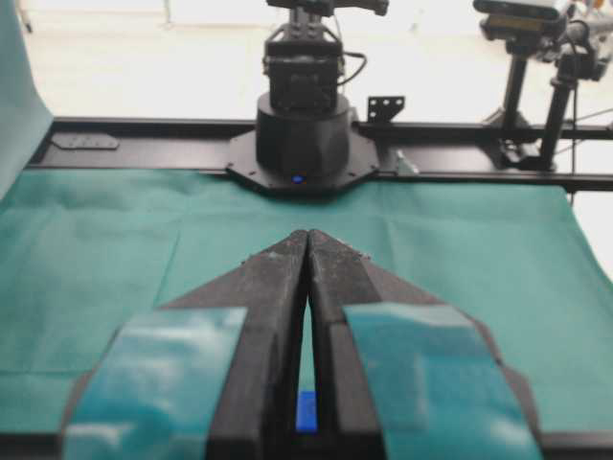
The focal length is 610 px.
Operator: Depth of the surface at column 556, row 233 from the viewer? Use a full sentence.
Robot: By my estimate, the surface at column 556, row 233 is 70.6 cm from the camera.
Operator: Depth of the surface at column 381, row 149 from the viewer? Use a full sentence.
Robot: By my estimate, the surface at column 381, row 149 is 89.1 cm from the camera.
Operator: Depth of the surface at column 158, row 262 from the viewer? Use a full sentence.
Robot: By my estimate, the surface at column 158, row 262 is 14.2 cm from the camera.
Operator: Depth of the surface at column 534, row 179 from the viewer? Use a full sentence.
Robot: By my estimate, the surface at column 534, row 179 is 80.4 cm from the camera.
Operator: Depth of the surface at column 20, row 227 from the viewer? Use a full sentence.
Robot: By my estimate, the surface at column 20, row 227 is 69.7 cm from the camera.
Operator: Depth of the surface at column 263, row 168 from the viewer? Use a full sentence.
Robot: By my estimate, the surface at column 263, row 168 is 78.9 cm from the camera.
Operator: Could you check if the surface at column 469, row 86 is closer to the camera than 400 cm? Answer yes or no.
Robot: yes
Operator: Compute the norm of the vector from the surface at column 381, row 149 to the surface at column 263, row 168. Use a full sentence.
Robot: The distance from the surface at column 381, row 149 to the surface at column 263, row 168 is 19.9 cm.
